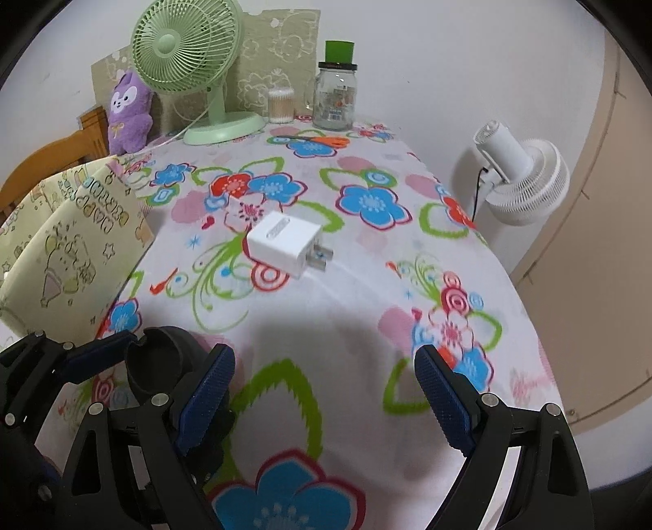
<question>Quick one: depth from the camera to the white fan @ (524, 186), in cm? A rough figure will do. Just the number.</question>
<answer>44</answer>
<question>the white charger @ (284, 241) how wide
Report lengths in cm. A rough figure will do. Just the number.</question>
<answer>4</answer>
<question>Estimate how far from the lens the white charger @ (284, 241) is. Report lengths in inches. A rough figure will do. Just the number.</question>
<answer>7</answer>
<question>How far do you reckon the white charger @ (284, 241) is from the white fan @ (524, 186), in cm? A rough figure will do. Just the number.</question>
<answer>61</answer>
